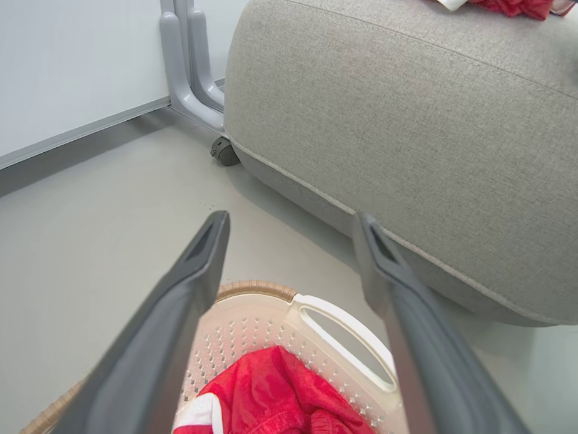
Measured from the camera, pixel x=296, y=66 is 0.356 m away.
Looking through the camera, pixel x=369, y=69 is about 0.315 m away.
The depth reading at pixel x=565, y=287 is 0.304 m.
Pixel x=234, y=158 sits 0.621 m from the camera.
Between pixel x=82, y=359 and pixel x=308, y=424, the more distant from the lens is pixel x=82, y=359.
